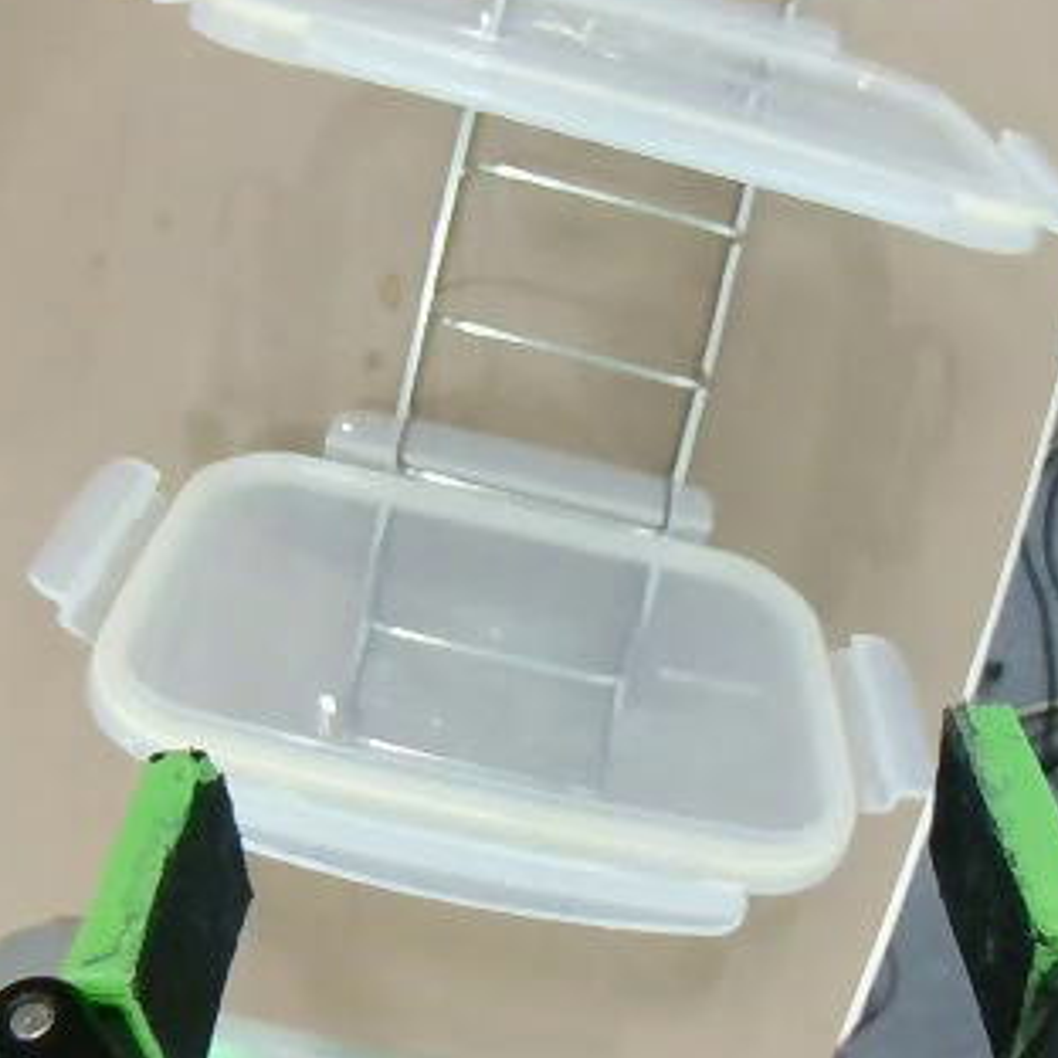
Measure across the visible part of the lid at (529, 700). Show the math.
Real size ≈ 18.5 cm
Endpoints: (109, 608), (848, 770)
Apparent size = √((848 - 109)² + (770 - 608)²) = 757 px
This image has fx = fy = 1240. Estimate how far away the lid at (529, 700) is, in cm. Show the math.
Distance from the camera = focal length · real size / apparent size = 1240 · 18.5 / 757 = 30.3 cm
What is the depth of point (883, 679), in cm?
34.6
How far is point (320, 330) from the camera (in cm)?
38.5
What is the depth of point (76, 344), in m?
0.38
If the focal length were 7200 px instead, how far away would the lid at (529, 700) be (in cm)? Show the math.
Distance from the camera = focal length · real size / apparent size = 7200 · 18.5 / 757 = 176.0 cm
